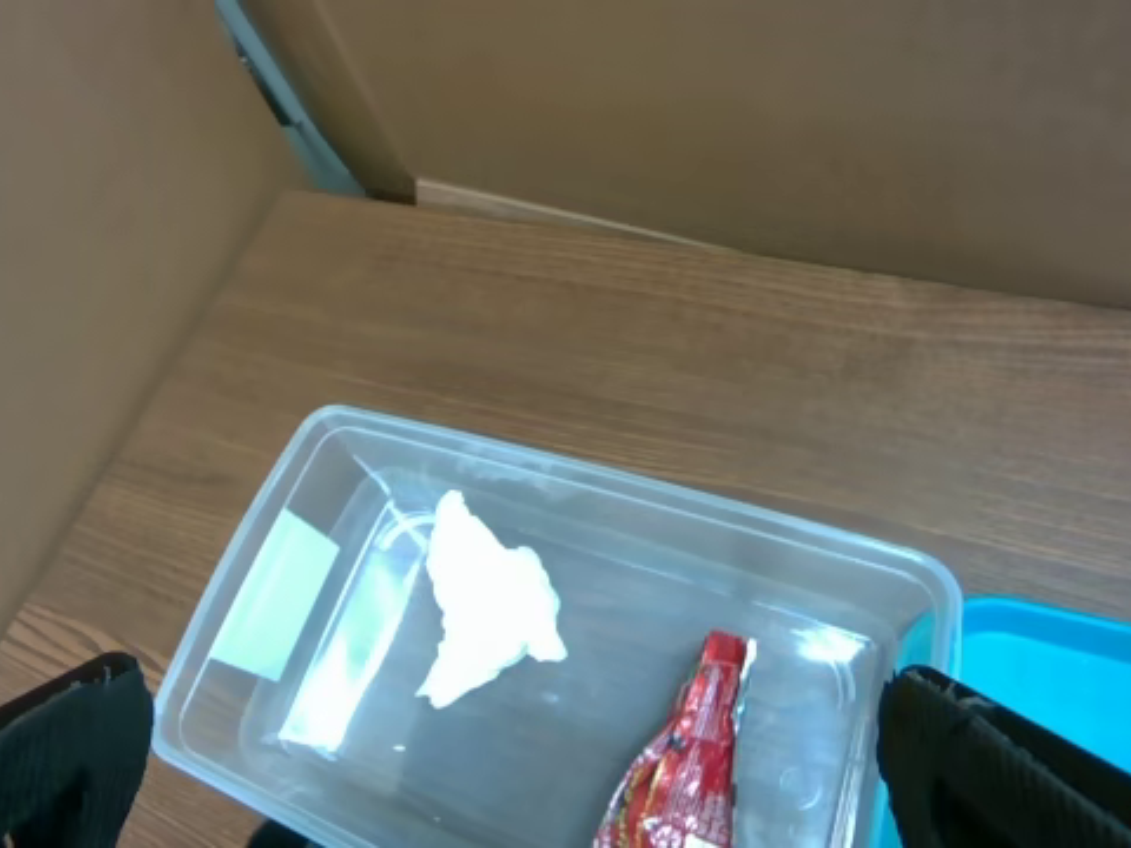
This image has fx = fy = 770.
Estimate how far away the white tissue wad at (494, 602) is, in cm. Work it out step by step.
Real span ≈ 6.4 cm
Edges: (436, 598), (558, 607)
Apparent span = √((558 - 436)² + (607 - 598)²) = 122 px
Depth = focal length × real span / apparent span = 770 × 6.4 / 122 = 40.4 cm
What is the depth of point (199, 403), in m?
0.58
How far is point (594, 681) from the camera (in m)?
0.41
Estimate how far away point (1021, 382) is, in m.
0.43
